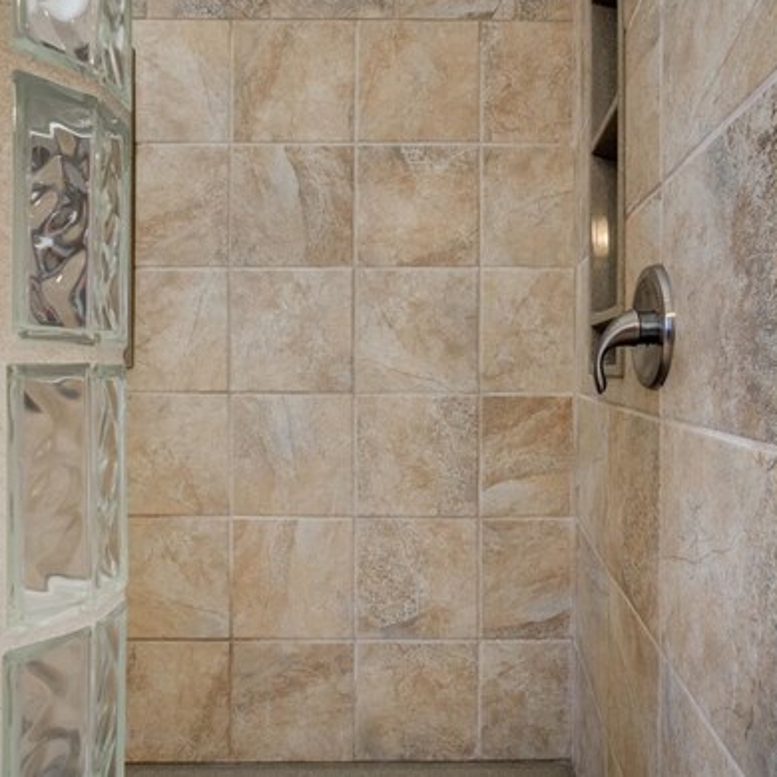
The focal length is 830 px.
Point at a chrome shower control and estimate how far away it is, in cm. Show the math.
Location: (642, 331)
Opposite edges: (604, 391), (666, 269)
Apparent size = √((666 - 604)² + (391 - 269)²) = 137 px
Actual size ≈ 15.1 cm
Depth = focal length × actual size / apparent size = 830 × 15.1 / 137 = 91.5 cm
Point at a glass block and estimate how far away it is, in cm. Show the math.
Location: (72, 216)
Opposite edges: (62, 88), (78, 339)
Apparent size = √((78 - 62)² + (339 - 88)²) = 252 px
Actual size ≈ 21.5 cm
Depth = focal length × actual size / apparent size = 830 × 21.5 / 252 = 70.8 cm
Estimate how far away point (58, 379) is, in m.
0.700
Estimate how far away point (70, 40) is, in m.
0.703
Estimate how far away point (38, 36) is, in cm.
67.5
